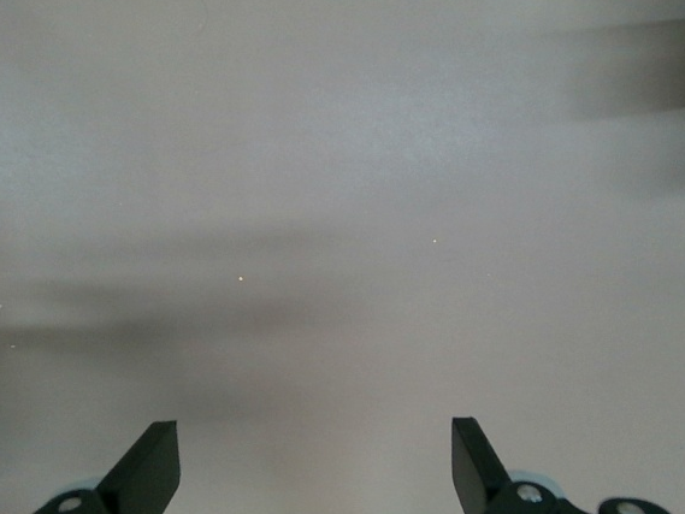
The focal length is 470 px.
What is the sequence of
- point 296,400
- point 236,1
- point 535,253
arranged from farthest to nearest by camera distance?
point 296,400
point 535,253
point 236,1

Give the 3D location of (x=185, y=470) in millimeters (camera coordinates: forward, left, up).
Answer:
(634, 214, -292)

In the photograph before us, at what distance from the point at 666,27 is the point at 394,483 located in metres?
0.657

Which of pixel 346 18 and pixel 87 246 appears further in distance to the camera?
pixel 87 246

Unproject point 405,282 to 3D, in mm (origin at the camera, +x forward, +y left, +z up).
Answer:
(585, -78, -32)

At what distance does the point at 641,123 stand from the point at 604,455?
437 mm

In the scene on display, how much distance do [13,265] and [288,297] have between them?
1.142 ft

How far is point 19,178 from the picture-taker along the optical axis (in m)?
0.564

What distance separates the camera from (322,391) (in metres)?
0.611

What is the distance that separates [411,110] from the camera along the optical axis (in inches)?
21.55

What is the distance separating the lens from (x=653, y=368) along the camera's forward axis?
1.973 feet

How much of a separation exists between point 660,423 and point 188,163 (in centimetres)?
70.0

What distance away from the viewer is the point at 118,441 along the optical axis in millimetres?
627

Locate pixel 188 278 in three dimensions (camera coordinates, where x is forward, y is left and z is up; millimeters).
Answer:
(586, 194, -27)

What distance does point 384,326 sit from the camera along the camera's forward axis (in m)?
0.595

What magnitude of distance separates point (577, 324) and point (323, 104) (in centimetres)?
42.1

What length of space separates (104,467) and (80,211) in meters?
0.351

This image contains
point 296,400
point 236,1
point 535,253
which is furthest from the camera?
point 296,400

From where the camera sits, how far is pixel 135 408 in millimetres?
618

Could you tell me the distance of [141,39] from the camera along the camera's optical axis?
53.5 centimetres

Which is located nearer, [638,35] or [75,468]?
[638,35]

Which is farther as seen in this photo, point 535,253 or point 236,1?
point 535,253

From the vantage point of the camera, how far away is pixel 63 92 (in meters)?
0.546
